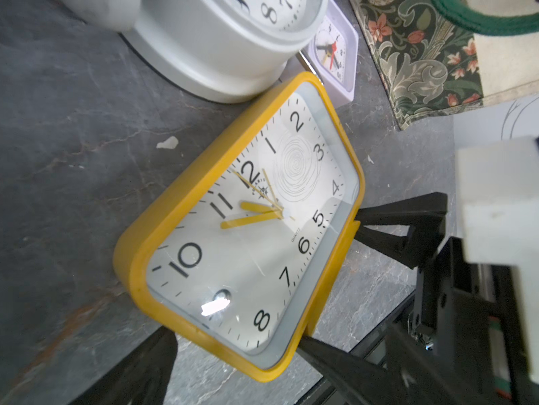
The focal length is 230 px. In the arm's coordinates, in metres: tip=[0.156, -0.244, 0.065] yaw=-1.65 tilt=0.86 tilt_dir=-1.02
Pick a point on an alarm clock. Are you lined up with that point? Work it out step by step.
Alarm clock: at (230, 256)
Where the gripper would land if lowered straight down: (245, 311)
Error right in the picture ~ -0.007 m
Error up in the picture ~ 0.028 m
Picture right, in the arm's axes = (cos(yaw), sin(yaw)) = (cos(-1.65), sin(-1.65)) = (-0.079, -0.997)
Picture up, in the arm's axes = (-sin(yaw), cos(yaw)) = (0.997, -0.079)
Move = error right * picture right + error up * picture up = -0.007 * (-0.079, -0.997) + 0.028 * (0.997, -0.079) = (0.028, 0.005) m
New position = tip + move = (0.156, -0.244) + (0.028, 0.005) = (0.184, -0.239) m
Length of the move = sqrt(0.028**2 + 0.005**2) = 0.028 m
Lined up (within 0.02 m)? 0.028 >= 0.02, so no
